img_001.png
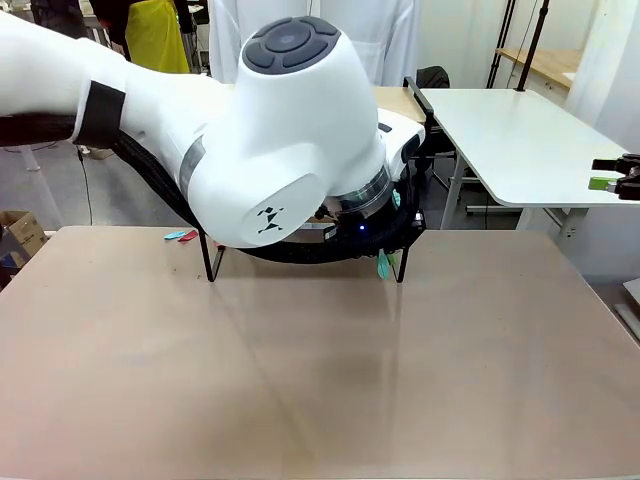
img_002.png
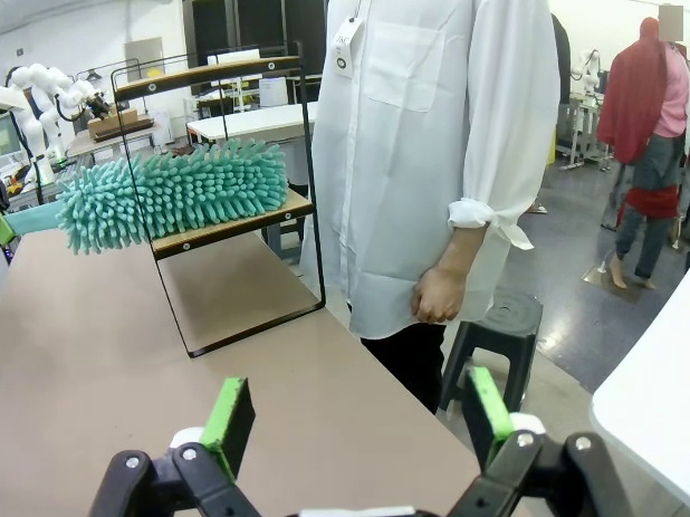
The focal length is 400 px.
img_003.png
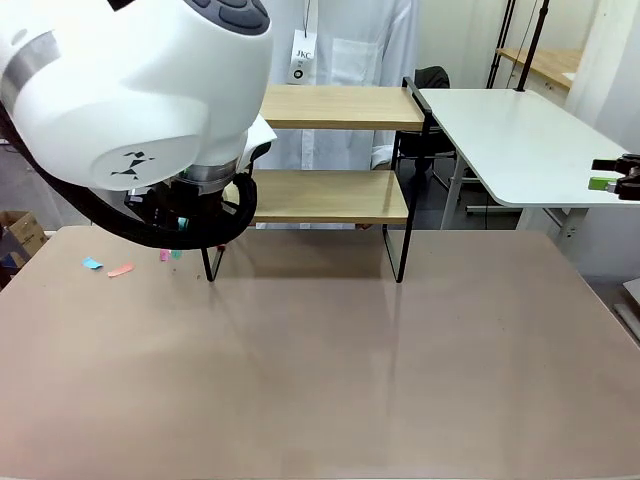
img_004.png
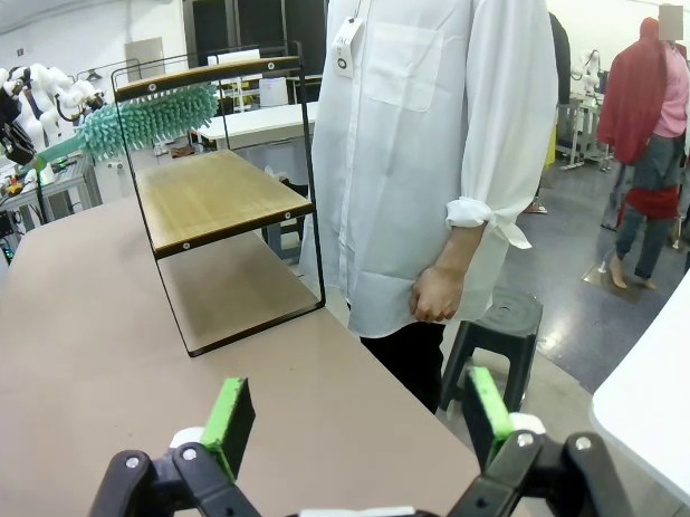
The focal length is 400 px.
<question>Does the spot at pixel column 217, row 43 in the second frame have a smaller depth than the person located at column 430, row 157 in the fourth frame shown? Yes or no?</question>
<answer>no</answer>
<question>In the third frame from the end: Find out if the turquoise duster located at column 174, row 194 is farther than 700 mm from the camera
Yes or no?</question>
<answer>no</answer>
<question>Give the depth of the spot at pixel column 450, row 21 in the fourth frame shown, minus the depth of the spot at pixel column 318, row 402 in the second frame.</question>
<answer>72 mm</answer>
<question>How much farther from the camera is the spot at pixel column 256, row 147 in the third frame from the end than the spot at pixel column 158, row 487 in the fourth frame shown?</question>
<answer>409 mm</answer>
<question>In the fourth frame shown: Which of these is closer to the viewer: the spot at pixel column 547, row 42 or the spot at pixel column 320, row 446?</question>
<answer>the spot at pixel column 320, row 446</answer>
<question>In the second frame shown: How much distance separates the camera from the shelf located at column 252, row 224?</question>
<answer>approx. 473 mm</answer>
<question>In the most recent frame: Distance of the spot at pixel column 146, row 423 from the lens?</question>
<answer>approx. 394 mm</answer>
